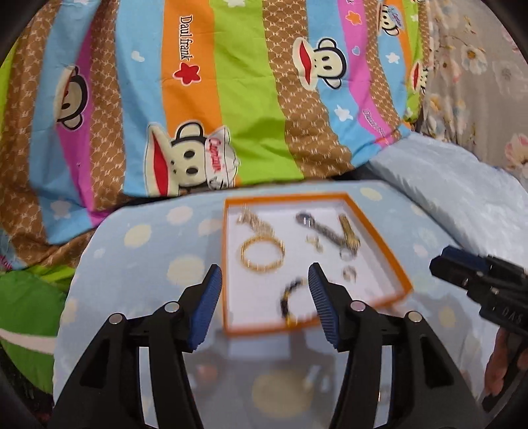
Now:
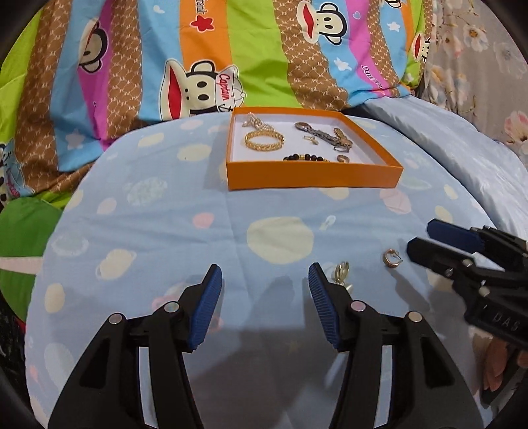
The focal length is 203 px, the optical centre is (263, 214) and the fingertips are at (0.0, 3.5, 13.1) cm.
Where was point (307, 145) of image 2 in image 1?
[310, 254]
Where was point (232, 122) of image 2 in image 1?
[225, 221]
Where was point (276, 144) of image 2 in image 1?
[277, 261]
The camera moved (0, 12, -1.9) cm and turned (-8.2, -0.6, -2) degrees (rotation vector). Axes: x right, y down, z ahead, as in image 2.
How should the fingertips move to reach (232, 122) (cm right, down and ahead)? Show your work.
Match in image 1: (225, 221)
Lens distortion: too large to triangulate
Depth ≈ 28.4 cm
Right of the camera ≈ -4.8 cm
Down from the camera ≈ -13.9 cm
From the fingertips = (right, down, depth) − fingertips = (-4.8, -13.9, 28.4) − (0.0, 3.5, 13.1) = (-4.8, -17.4, 15.3) cm
Would the fingertips close on that exact spot? no
